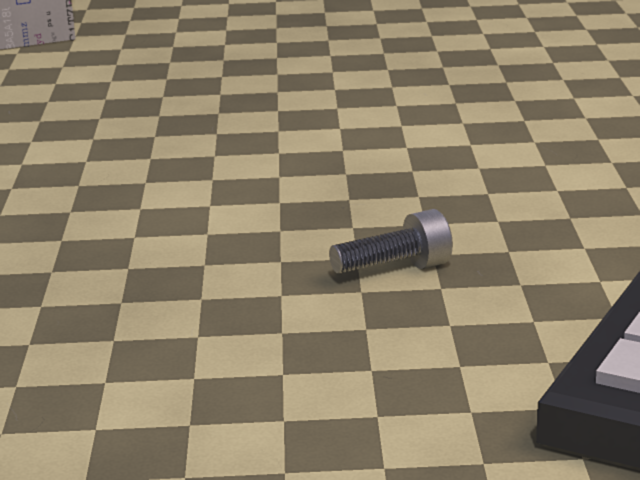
Operator: quick check: the point at (x=639, y=445) or the bolt at (x=411, y=242) closer to cam? Use a full sentence.
Robot: In the comparison between the point at (x=639, y=445) and the bolt at (x=411, y=242), the closer to the camera is the point at (x=639, y=445).
Operator: Which is closest to the camera between the point at (x=436, y=238) and the point at (x=617, y=359)? Use a full sentence.
Robot: Between the point at (x=436, y=238) and the point at (x=617, y=359), the one closer to the camera is the point at (x=617, y=359).
Operator: If I'm looking through this camera, how far away is the point at (x=628, y=347) in centimeters? Use a full sentence.
Robot: The distance between the lens and the point at (x=628, y=347) is 32.1 centimeters.
